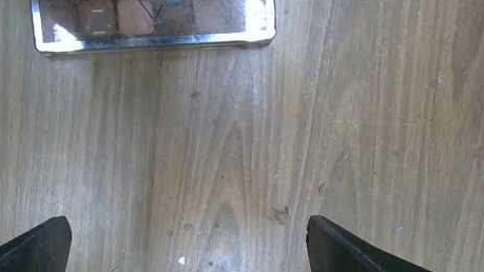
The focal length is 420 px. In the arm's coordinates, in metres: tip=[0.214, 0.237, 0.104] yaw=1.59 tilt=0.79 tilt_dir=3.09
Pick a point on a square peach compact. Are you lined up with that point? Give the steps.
Square peach compact: pixel (84, 12)
Going straight down, the gripper lands at: (181, 193)
Error right in the picture ≈ -0.050 m
Error up in the picture ≈ 0.100 m
Picture right, in the arm's axes = (cos(yaw), sin(yaw)) = (cos(1.59), sin(1.59)) = (-0.019, 1.000)
Picture up, in the arm's axes = (-sin(yaw), cos(yaw)) = (-1.000, -0.019)
Move = error right × picture right + error up × picture up = -0.050 × (-0.019, 1.000) + 0.100 × (-1.000, -0.019) = (-0.099, -0.052) m
New position = tip + move = (0.214, 0.237) + (-0.099, -0.052) = (0.115, 0.185) m
Length of the move = √((-0.099)² + (-0.052)²) = 0.112 m
Lined up (within 0.02 m)? 0.112 ≥ 0.02, so no
